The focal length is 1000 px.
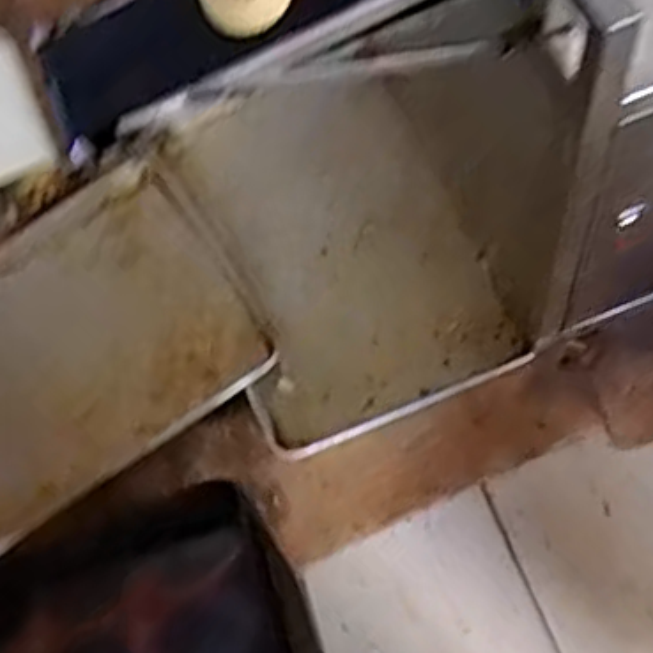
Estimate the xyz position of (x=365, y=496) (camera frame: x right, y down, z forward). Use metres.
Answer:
(0.054, 0.238, 1.384)

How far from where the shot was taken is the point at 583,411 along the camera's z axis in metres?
1.379

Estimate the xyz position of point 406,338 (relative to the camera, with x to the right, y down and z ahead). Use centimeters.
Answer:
(11.3, 2.1, 145.2)

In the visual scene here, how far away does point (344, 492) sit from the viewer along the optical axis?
138.7 cm

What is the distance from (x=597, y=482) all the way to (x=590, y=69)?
2.036 feet

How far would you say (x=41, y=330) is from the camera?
4.903ft

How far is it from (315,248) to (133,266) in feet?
0.921

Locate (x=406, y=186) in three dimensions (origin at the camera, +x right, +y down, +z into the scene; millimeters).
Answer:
(117, -203, 1535)

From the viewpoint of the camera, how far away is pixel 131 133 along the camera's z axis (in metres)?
0.837

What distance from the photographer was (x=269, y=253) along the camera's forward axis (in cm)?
158.4

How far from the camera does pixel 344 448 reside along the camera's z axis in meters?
1.397

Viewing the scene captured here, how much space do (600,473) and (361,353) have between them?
36.9 cm

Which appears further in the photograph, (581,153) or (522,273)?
(522,273)

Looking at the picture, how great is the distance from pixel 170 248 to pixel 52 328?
0.703 ft

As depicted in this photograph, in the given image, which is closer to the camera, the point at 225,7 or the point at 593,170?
the point at 225,7

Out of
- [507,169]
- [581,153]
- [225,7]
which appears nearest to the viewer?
[225,7]

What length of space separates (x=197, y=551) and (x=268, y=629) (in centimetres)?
9.6

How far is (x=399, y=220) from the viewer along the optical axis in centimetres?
154.4

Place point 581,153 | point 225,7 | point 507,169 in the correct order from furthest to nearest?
point 507,169
point 581,153
point 225,7

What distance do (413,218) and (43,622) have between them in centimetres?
91.2

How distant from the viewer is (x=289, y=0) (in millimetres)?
838

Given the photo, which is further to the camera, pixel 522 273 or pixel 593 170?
pixel 522 273

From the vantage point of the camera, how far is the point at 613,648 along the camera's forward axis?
1.256m
